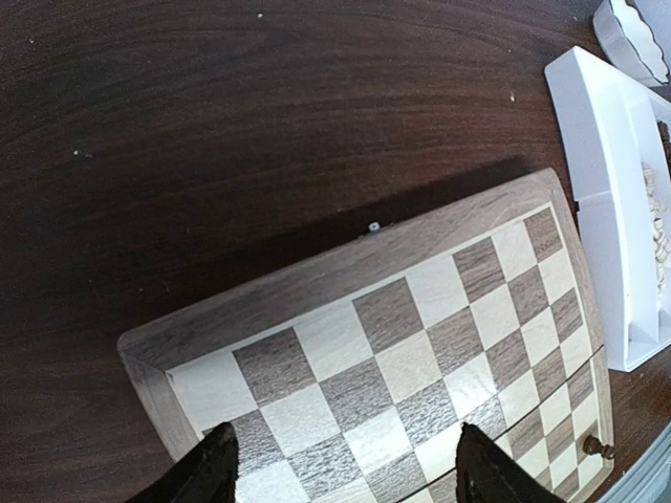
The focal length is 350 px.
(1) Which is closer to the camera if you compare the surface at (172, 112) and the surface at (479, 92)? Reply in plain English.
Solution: The surface at (172, 112) is in front.
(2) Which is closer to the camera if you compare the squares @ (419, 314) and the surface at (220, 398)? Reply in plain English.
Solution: The surface at (220, 398) is in front.
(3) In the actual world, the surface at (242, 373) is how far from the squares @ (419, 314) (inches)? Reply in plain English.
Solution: 3.6 inches or so.
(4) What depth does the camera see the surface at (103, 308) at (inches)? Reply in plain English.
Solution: Somewhere near 6.2 inches.
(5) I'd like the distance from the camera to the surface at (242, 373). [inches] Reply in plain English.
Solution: It's about 6.0 inches away.
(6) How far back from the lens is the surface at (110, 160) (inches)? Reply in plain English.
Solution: Depth: 6.4 inches.
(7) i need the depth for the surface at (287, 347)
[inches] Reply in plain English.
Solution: I'd say 6.2 inches.
